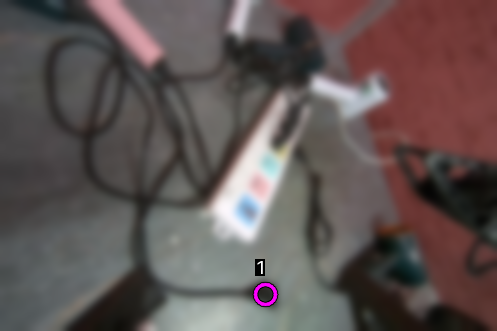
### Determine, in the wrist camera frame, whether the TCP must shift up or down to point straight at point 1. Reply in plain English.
For the fingers to point right at point 1, the wrist-cam view says move down.

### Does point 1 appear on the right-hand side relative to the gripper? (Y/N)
Y.

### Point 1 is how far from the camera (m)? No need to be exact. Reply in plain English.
The distance from the camera to point 1 comes out to 0.29 m.

